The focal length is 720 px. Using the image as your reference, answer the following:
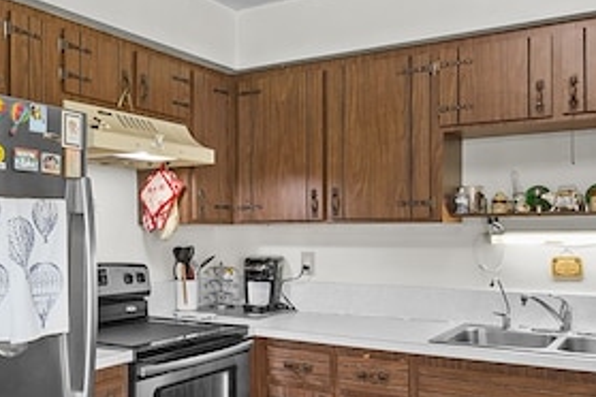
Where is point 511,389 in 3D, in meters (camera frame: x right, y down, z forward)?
(0.80, 0.74, 2.87)

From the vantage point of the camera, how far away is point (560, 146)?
11.4 feet

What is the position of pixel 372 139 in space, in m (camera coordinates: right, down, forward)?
(0.34, -0.28, 3.59)

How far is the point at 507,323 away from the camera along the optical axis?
347 cm

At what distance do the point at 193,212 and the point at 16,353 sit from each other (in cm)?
193

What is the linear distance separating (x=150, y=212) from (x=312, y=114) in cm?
97

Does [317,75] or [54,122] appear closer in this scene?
[54,122]

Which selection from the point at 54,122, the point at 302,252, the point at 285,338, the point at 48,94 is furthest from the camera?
the point at 302,252

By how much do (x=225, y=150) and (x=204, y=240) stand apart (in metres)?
0.57

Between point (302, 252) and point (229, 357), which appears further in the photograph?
point (302, 252)

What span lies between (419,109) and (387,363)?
119 cm

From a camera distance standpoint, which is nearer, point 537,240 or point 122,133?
point 122,133

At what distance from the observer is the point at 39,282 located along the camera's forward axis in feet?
6.37

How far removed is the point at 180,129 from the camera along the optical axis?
11.3 ft

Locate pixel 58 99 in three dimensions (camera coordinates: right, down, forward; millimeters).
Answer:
(-960, -398, 2820)

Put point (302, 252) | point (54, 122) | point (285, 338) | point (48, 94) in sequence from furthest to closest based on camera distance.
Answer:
point (302, 252), point (285, 338), point (48, 94), point (54, 122)

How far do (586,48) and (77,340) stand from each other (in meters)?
2.34

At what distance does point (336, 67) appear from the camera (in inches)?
146

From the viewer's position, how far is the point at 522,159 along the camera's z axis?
355cm

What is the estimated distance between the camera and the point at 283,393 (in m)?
3.34

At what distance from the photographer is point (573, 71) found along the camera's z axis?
3176mm

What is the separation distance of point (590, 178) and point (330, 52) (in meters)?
1.33

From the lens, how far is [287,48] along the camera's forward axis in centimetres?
384
